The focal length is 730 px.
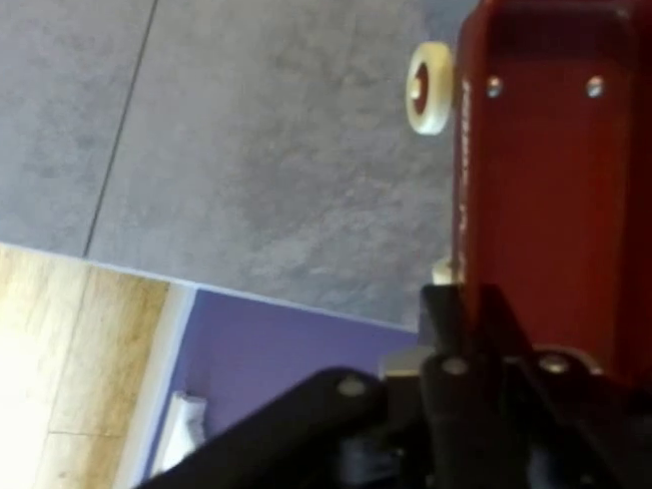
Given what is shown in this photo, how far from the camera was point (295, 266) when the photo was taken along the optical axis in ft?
0.958

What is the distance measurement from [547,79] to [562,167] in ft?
0.068

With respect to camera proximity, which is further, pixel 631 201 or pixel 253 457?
pixel 631 201

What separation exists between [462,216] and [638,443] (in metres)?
0.069

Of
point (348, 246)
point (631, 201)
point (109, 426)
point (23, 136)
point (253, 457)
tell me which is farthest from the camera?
point (109, 426)

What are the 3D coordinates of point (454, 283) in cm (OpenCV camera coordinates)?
(2.9, 0.9, 16.6)

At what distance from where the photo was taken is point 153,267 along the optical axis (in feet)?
0.883

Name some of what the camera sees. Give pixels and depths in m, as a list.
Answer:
- red wagon (558, 179): 0.174 m

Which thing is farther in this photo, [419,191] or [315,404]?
[419,191]

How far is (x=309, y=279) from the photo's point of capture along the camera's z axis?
0.971ft

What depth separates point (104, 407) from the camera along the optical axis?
114.3cm

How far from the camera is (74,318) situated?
42.59 inches

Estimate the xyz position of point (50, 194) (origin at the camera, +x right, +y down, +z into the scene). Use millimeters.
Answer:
(-93, -17, 248)

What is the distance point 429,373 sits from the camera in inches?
4.95

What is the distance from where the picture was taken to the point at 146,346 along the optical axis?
3.751 ft

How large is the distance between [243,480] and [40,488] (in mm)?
1179

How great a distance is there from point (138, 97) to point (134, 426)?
101.7 cm

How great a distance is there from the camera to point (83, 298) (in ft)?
3.542
